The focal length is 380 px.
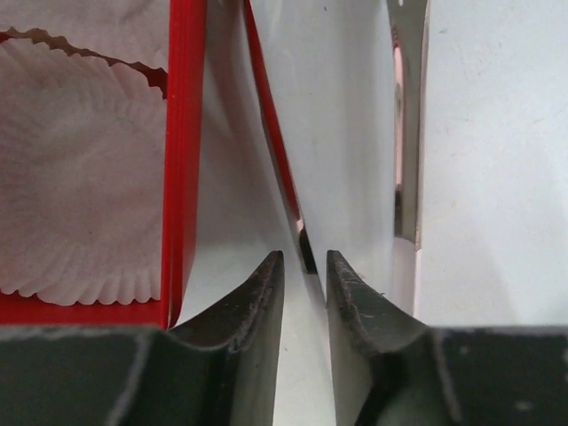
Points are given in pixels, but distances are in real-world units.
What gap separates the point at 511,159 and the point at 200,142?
0.142 meters

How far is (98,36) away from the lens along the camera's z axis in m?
0.125

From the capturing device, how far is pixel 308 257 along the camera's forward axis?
0.550 ft

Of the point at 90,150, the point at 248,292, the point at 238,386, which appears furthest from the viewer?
the point at 90,150

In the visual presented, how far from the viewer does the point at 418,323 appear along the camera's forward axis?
79 mm

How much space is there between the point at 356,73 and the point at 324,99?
0.057 ft

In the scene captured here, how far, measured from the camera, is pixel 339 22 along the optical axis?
0.152m

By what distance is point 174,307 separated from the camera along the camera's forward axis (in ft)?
0.344

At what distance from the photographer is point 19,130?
0.417 feet

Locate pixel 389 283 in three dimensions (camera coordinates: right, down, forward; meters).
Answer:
(0.049, 0.033, 0.175)

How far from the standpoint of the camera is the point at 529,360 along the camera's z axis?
31 mm

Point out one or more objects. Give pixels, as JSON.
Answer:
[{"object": "clear plastic lid", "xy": [337, 132]}]

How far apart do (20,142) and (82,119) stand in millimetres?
20

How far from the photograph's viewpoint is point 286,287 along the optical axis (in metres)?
0.168

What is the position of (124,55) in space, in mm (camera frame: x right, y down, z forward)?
(-52, -51, 127)

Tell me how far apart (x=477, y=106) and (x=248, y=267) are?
0.125 m

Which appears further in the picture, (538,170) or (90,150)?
(538,170)

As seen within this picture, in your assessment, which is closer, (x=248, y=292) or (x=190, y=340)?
(x=190, y=340)
